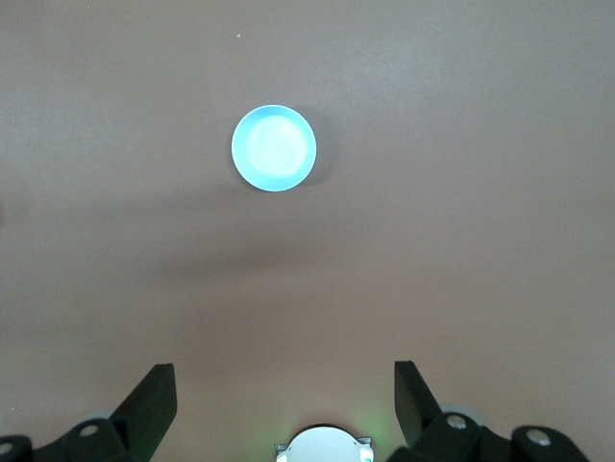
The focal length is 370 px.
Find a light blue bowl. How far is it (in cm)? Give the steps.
Position in the image: (274, 141)
Edge pixels: (273, 105), (273, 191)
Apparent size = 191 − 105 = 86 px
Actual size ≈ 12.2 cm
Depth = focal length × actual size ÷ apparent size = 370 × 12.2 ÷ 86 = 52.5 cm
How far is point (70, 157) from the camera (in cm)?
57.8
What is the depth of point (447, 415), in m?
0.108
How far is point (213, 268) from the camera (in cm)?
62.0
